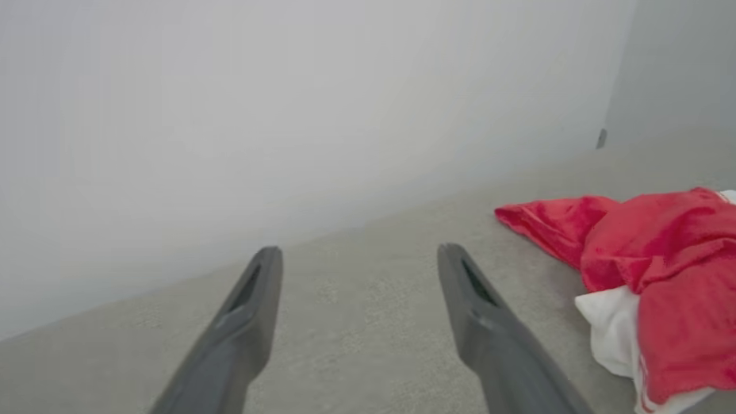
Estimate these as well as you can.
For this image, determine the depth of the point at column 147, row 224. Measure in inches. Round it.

It's 18 inches away.

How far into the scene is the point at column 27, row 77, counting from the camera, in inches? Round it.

It's about 13 inches away.

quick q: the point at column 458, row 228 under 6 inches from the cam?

no

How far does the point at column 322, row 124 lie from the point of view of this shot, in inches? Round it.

19 inches, roughly.

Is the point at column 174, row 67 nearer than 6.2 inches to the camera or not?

no

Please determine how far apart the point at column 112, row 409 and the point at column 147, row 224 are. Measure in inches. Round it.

About 10 inches, straight-line.

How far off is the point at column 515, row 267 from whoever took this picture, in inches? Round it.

Depth: 13 inches.

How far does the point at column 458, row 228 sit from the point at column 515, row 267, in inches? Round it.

About 3 inches.

